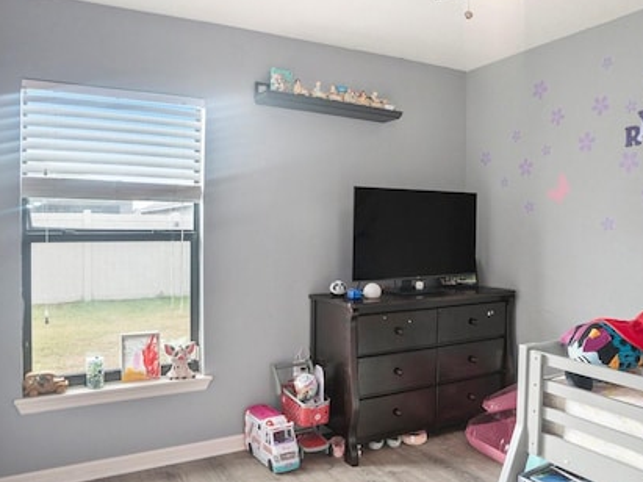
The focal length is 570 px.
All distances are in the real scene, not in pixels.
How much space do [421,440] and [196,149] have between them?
2.16 metres

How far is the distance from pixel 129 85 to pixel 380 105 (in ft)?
4.98

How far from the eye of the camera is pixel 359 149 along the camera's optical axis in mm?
3733

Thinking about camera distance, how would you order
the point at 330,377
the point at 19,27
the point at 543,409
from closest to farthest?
the point at 543,409
the point at 19,27
the point at 330,377

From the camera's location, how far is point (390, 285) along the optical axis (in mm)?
3759

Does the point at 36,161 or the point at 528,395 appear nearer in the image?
the point at 528,395

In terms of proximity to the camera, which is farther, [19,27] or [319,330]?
[319,330]

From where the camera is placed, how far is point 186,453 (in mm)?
3277

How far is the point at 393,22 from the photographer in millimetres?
3182

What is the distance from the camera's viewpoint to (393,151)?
12.7 ft

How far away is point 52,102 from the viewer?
297 centimetres

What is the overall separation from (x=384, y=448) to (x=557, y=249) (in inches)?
63.1

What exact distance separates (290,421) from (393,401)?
0.61 m

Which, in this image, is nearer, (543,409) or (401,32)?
(543,409)

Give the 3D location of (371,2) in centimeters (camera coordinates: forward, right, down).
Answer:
(290, 26, -123)

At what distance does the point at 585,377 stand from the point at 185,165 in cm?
230

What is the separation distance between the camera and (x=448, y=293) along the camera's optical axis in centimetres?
361

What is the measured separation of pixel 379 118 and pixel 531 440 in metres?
2.23

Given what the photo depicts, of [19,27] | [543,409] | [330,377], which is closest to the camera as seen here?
[543,409]

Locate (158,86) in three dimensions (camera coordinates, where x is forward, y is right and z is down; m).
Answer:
(3.17, -0.88, -0.84)

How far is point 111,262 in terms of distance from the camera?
3.20 m

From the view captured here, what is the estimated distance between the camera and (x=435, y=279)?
3.88 m

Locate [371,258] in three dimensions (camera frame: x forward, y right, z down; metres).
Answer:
(3.49, 0.31, 0.11)
